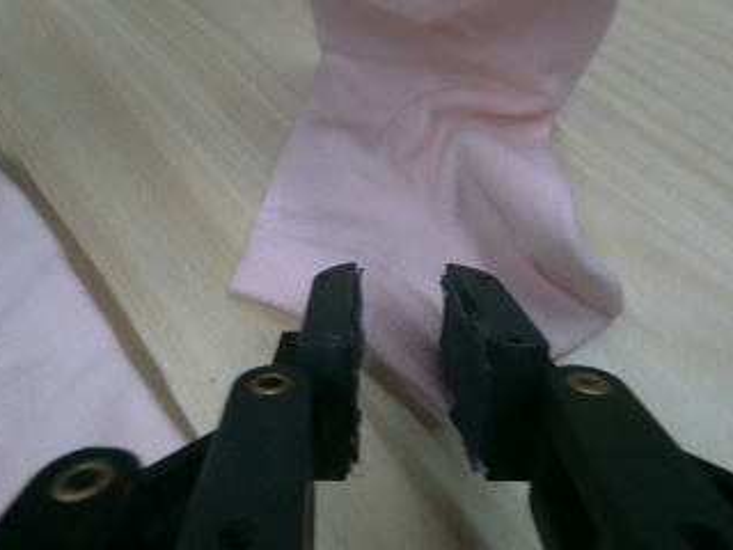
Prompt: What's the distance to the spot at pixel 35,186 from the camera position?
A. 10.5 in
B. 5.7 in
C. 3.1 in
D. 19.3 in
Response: B. 5.7 in

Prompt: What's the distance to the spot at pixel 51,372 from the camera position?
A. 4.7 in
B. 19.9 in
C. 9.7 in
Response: A. 4.7 in

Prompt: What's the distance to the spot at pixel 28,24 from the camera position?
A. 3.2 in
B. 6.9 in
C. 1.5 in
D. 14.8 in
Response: B. 6.9 in

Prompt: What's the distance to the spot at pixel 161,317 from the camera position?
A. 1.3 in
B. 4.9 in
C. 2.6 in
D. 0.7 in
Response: B. 4.9 in

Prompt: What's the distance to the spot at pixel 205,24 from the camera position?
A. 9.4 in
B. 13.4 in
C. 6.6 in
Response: C. 6.6 in

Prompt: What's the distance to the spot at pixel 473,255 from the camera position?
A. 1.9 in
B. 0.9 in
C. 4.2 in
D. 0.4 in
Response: C. 4.2 in

